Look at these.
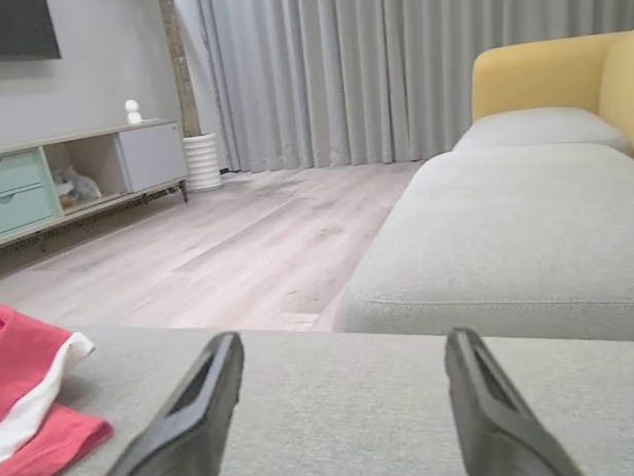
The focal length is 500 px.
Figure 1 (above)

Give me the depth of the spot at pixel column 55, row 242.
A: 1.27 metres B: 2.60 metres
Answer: B
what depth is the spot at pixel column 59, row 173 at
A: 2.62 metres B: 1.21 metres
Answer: A
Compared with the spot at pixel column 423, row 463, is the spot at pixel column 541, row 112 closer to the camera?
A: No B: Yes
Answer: A
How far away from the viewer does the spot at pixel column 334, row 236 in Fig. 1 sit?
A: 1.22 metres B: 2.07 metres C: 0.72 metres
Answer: B
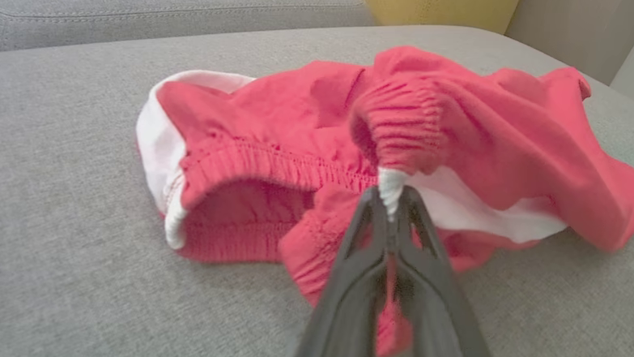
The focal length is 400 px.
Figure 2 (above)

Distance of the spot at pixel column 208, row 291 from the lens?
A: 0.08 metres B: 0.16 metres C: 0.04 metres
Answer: B
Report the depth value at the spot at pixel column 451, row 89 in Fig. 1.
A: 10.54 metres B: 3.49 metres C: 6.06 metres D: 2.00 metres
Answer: B
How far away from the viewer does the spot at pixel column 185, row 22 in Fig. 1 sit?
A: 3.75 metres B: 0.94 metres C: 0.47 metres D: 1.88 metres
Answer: A
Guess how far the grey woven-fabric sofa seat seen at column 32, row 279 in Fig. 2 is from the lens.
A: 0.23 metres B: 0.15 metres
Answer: B
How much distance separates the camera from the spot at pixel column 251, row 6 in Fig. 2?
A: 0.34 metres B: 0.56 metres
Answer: B
